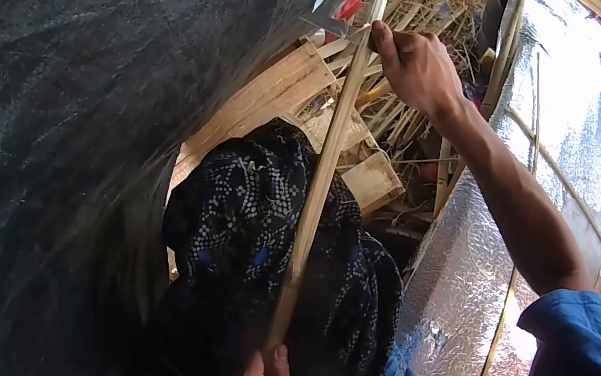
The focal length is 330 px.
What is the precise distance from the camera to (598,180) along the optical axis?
582 millimetres

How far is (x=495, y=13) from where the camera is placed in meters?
0.995

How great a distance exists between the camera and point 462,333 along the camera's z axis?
48.4 centimetres

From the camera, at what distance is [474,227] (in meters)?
0.539

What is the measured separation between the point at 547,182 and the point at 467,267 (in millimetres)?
290

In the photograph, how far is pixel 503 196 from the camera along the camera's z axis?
288 mm

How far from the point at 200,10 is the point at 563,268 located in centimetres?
38.8

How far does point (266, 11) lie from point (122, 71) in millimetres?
163

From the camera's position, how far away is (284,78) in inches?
22.22

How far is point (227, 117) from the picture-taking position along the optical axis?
1.943 ft

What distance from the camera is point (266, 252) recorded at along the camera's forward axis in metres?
0.289

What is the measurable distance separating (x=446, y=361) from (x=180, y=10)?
60.0 cm

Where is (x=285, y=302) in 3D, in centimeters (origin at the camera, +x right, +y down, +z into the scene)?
(-1.5, 10.6, 29.3)

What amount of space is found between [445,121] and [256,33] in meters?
0.203

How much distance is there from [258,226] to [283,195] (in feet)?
0.112

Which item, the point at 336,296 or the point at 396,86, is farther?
the point at 396,86

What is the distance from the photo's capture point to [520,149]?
0.585 m

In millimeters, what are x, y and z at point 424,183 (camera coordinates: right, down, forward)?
(418, -20, 1062)

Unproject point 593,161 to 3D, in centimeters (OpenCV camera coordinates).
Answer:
(74.3, -9.0, 59.2)
